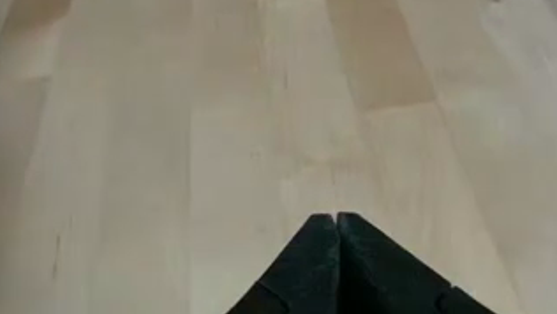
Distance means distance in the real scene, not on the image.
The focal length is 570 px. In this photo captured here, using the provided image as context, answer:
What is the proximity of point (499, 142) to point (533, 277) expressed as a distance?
80 mm

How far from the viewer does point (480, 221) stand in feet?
0.881

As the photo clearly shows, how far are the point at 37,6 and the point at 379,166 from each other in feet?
0.981

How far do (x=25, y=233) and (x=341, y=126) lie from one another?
0.574 feet

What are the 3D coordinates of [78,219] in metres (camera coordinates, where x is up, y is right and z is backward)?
(-0.032, -0.102, -0.293)

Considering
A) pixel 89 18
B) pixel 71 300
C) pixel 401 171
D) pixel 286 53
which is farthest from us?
pixel 89 18

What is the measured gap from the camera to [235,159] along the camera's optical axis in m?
0.310

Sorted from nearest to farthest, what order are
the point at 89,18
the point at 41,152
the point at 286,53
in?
the point at 41,152
the point at 286,53
the point at 89,18

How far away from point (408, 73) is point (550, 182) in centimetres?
10.5

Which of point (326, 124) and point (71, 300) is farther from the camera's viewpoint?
point (326, 124)

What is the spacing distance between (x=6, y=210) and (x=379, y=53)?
0.766ft

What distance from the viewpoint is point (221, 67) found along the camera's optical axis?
363mm

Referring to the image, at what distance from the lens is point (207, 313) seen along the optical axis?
0.252 meters

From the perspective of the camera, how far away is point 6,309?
0.263 meters

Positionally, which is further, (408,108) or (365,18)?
(365,18)

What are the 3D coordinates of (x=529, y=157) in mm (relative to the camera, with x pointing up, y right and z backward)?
(0, 129, -290)

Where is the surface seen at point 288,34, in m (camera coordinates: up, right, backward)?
(0.082, 0.006, -0.378)

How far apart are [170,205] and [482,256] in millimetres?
153

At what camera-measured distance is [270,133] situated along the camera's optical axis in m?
0.320

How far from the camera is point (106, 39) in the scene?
0.395m

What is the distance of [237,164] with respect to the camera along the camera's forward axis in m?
0.307

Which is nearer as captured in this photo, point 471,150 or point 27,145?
point 471,150

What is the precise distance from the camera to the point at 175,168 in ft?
1.017
